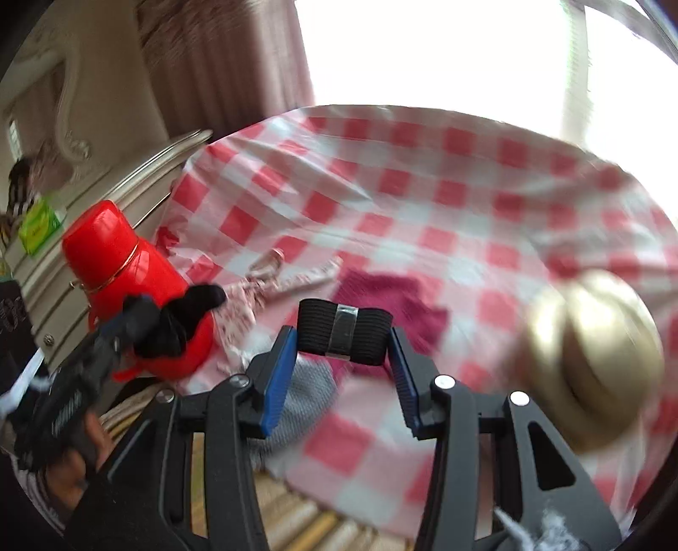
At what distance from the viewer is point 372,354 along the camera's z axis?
0.108 m

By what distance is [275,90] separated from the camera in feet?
1.639

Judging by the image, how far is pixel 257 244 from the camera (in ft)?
1.498

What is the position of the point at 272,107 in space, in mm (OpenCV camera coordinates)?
(-168, -379, 526)

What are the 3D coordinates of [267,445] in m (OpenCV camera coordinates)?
(-0.069, 0.164, 0.189)

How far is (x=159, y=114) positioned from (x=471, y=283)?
105.9cm

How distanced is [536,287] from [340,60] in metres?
0.651

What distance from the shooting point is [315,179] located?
1.616 feet

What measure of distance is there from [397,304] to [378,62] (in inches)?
21.91

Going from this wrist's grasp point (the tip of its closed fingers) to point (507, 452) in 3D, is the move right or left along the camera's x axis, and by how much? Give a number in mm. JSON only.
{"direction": "right", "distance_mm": 43}

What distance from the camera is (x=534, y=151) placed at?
1.190 ft

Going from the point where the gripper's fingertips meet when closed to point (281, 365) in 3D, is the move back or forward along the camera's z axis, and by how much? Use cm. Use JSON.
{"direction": "back", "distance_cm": 4.5}

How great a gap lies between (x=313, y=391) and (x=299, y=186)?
0.384 m

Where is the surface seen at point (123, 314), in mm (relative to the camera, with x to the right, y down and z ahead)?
(-139, 31, 119)

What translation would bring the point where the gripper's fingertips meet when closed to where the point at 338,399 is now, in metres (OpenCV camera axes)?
(-0.005, 0.103, 0.117)

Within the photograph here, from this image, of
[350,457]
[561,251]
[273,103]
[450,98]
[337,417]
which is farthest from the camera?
[273,103]

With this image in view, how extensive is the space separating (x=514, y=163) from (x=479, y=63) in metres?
0.234

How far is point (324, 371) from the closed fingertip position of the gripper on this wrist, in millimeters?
132

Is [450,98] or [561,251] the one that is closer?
[561,251]

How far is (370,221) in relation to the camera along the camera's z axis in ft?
1.514

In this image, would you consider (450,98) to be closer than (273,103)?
Yes

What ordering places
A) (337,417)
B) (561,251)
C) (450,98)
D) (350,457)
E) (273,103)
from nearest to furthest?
(350,457)
(337,417)
(561,251)
(450,98)
(273,103)

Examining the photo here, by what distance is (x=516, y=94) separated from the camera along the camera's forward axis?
0.362 meters

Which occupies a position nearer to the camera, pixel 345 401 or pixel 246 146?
pixel 345 401

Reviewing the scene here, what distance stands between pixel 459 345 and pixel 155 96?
39.35 inches

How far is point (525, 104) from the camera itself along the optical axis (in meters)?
0.364

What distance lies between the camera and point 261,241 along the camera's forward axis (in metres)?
0.461
